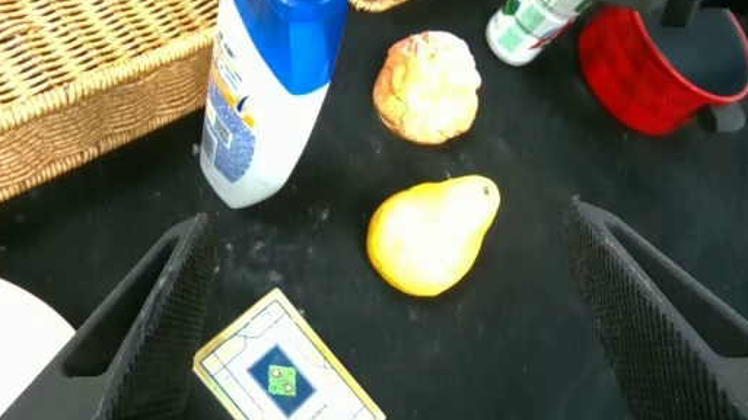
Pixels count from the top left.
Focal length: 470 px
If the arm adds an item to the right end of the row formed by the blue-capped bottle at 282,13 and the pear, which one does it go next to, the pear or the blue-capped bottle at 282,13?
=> the pear
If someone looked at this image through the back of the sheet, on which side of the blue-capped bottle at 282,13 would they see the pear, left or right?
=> left
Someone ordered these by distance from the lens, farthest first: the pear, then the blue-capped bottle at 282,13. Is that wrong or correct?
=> correct
